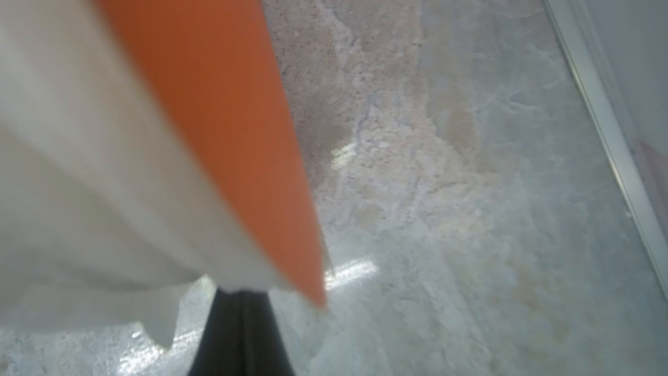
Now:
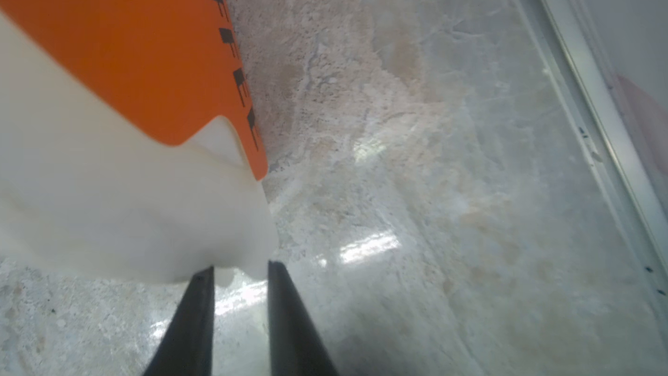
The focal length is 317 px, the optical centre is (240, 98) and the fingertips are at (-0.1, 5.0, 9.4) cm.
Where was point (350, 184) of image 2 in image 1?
[396, 254]
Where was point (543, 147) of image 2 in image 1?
[596, 224]
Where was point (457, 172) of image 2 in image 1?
[508, 246]
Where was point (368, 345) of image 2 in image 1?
out of view
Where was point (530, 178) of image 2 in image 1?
[582, 254]
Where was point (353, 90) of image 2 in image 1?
[404, 155]
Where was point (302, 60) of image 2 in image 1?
[351, 122]
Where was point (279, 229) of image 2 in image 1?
[317, 301]
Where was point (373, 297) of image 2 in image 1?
out of view
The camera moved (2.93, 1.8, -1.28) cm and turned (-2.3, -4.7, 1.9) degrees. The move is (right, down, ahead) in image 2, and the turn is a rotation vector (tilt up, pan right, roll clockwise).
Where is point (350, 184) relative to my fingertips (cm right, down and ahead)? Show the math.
In image 1: (396, 254)
Lens distortion: small
Corrected for the turn = (396, 254) rotated by (2.3, 4.7, -1.9) degrees = (431, 239)
Parallax in x = 431 − 350 = 81 px
Pixels from centre = 431 − 240 = 191 px
Depth = (focal length × move right − pixels from centre × move ahead) ÷ parallax = (317 × 2.93 − 191 × (-1.28)) ÷ 81 = (928.81 − (-244.48)) ÷ 81 = 1173.29 ÷ 81 = 14.5 cm
Right of the camera ≈ 5.0 cm
Down from the camera ≈ 3.7 cm
Offset = (right, down, depth) − fingertips = (5.0, 3.7, 14.5) − (-0.1, 5.0, 9.4) = (5.1, -1.3, 5.1) cm
Between the fingers? no
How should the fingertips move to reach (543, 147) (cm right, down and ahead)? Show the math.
In image 1: (596, 224)
Lens distortion: small
Corrected for the turn = (596, 224) rotated by (2.3, 4.7, -1.9) degrees = (659, 208)
Parallax in x = 659 − 543 = 116 px
Pixels from centre = 659 − 240 = 419 px
Depth = (focal length × move right − pixels from centre × move ahead) ÷ parallax = (317 × 2.93 − 419 × (-1.28)) ÷ 116 = (928.81 − (-536.32)) ÷ 116 = 1465.13 ÷ 116 = 12.6 cm
Right of the camera ≈ 12.1 cm
Down from the camera ≈ 1.8 cm
Offset = (right, down, depth) − fingertips = (12.1, 1.8, 12.6) − (-0.1, 5.0, 9.4) = (12.2, -3.2, 3.2) cm
Between the fingers? no
